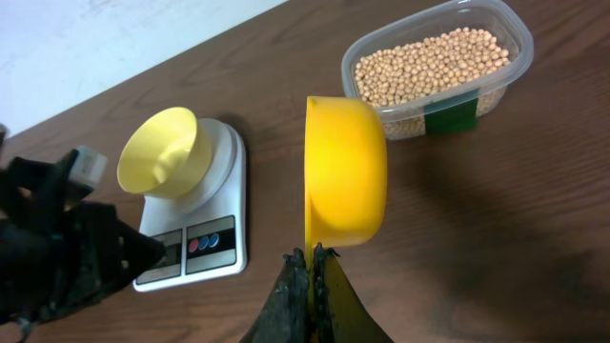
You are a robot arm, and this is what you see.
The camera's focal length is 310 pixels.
How far must you still advance to be level with the white kitchen scale at 195,223? -> 0.234 meters
How far must you still advance to be level with the yellow scoop at 346,155? -> 0.023 meters
Need to align with the yellow scoop at 346,155: what's my horizontal and vertical correction? -> right: 0.015 meters / up: 0.033 meters
